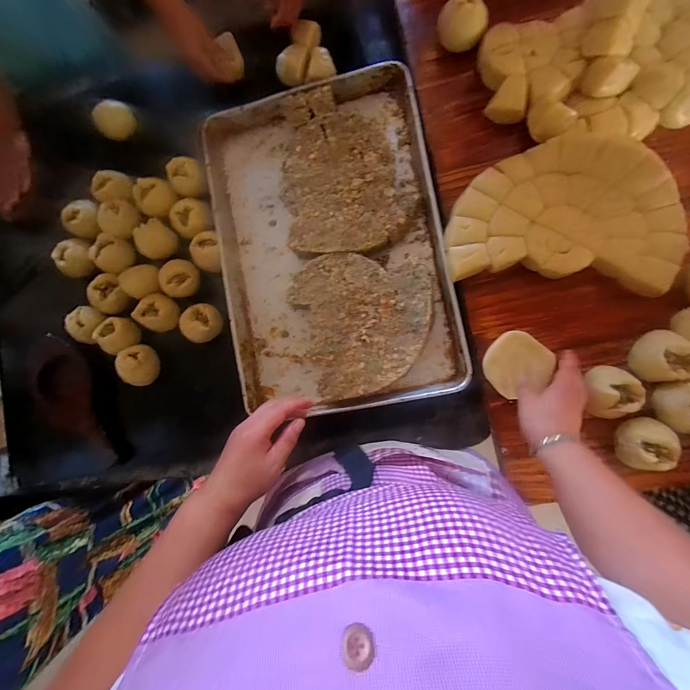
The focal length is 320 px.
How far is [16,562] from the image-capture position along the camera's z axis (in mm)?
558

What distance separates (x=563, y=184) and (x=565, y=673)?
1.902 ft

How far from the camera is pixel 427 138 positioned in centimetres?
58.6

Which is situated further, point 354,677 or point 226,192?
point 226,192

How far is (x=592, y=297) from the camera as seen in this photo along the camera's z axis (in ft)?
1.76

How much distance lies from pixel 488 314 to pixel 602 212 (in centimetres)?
21.7

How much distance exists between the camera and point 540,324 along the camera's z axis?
0.55 m

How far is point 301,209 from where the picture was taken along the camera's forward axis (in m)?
0.59

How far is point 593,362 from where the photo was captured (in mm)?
519

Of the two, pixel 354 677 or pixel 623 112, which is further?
pixel 623 112

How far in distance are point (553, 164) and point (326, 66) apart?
1.510 feet

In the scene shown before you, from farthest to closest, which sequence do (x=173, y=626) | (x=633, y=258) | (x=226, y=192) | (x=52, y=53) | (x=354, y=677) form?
(x=52, y=53)
(x=226, y=192)
(x=633, y=258)
(x=173, y=626)
(x=354, y=677)

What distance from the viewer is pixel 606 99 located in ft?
1.67

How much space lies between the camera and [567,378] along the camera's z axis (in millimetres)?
462

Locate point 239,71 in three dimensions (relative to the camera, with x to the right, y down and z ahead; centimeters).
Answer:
(-21.4, -55.6, 65.8)

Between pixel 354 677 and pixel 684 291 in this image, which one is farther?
pixel 684 291

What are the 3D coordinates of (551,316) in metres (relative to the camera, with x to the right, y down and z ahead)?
(0.348, -0.048, 0.544)

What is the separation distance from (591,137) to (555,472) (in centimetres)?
48.5

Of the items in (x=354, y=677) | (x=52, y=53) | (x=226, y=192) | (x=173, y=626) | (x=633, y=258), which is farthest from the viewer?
(x=52, y=53)

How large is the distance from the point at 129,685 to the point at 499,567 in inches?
8.20

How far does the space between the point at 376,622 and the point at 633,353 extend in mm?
560

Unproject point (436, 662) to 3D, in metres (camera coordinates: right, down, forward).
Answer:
(0.040, 0.140, 0.143)

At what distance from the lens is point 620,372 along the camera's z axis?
1.549 ft
